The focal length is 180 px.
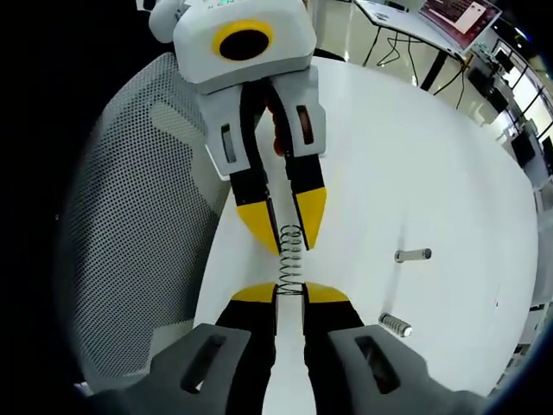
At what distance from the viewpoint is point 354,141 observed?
0.799ft

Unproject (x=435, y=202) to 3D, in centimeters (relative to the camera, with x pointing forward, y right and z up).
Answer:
(20.9, 23.0, 0.3)

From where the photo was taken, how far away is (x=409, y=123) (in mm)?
256

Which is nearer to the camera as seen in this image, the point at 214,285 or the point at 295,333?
the point at 295,333

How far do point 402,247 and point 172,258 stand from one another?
0.289m

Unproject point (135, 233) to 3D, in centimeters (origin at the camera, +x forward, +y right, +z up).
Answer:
(14.4, -15.6, -3.1)

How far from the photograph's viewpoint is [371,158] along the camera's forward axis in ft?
0.767

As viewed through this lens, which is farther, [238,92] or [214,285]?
[214,285]

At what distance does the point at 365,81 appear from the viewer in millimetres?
292

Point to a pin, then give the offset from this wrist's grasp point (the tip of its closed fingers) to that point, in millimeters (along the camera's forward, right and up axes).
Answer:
(414, 254), offset (28, 135, 8)

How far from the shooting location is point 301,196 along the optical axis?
11.9 cm

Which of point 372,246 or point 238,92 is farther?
point 372,246

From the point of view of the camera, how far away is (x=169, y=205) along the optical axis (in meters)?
0.182

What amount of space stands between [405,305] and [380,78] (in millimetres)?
440

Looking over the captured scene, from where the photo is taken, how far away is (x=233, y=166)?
11.3cm

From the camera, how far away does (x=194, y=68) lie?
6.1 centimetres

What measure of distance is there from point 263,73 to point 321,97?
234 millimetres

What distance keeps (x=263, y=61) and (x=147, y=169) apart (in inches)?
6.26
